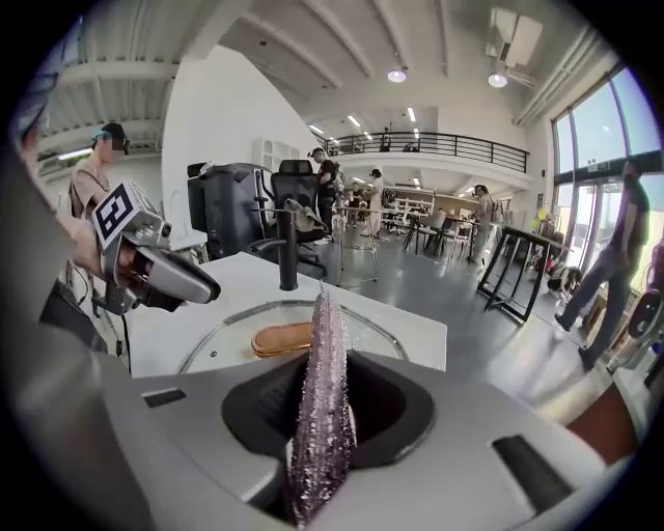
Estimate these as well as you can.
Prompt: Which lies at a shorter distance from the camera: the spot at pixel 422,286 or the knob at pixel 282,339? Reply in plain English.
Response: Between the spot at pixel 422,286 and the knob at pixel 282,339, the one that comes first in depth is the knob at pixel 282,339.

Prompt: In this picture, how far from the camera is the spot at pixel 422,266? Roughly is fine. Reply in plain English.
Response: The distance between the lens and the spot at pixel 422,266 is 2.0 m.

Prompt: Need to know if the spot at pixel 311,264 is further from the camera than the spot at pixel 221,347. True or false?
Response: True.

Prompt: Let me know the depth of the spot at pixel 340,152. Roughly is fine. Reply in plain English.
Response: The spot at pixel 340,152 appears at a camera distance of 4.8 m.

